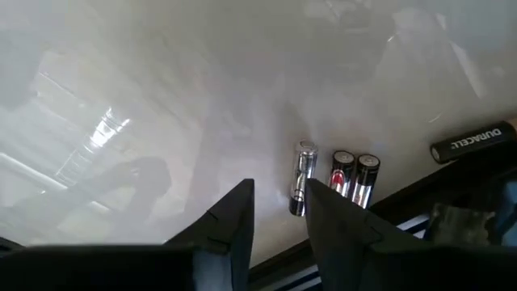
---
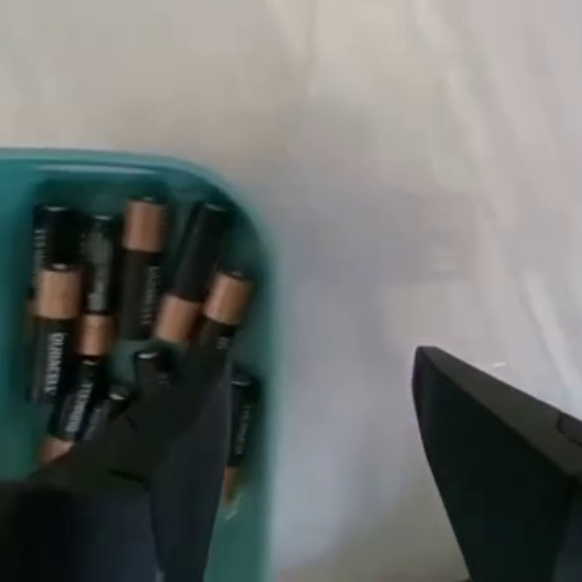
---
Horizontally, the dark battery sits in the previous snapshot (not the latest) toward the right.
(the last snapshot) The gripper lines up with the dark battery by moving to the left.
